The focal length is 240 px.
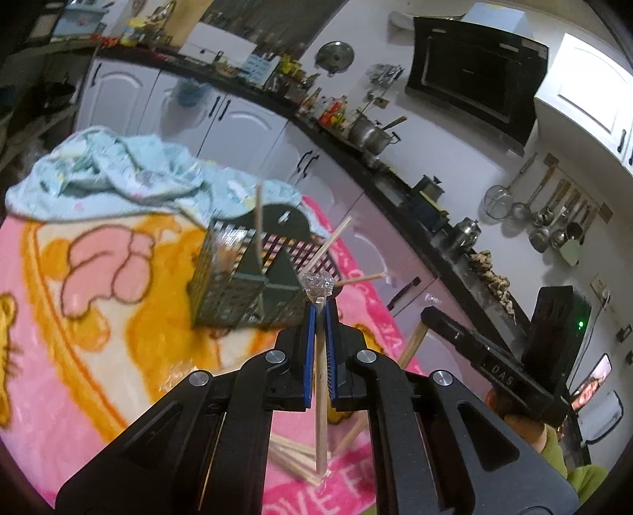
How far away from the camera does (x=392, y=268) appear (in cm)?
68.9

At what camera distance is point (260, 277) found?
0.835 ft

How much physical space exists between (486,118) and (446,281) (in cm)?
95.4

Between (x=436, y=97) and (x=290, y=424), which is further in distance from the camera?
(x=436, y=97)

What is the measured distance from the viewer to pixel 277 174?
1309mm

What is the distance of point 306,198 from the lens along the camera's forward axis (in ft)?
2.681

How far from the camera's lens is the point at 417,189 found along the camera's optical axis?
1.059 m

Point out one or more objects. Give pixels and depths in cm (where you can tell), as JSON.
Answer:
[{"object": "wrapped wooden chopstick", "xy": [321, 412]}, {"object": "crumpled light blue cloth", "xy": [115, 178], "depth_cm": 30.2}]

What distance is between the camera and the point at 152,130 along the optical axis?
0.993 meters

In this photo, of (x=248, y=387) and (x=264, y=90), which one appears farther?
(x=264, y=90)

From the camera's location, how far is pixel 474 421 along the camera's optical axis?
0.150 feet

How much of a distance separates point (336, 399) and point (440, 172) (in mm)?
1364

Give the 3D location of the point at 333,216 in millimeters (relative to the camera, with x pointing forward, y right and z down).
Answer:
(915, 64, -133)

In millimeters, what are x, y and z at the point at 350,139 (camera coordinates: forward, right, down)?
(1210, 185, -608)

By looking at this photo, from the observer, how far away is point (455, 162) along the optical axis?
3.570ft

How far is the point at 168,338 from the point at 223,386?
0.231 metres

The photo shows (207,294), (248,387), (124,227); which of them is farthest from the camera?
(124,227)

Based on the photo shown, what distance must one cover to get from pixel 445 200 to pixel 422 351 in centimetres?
86.2
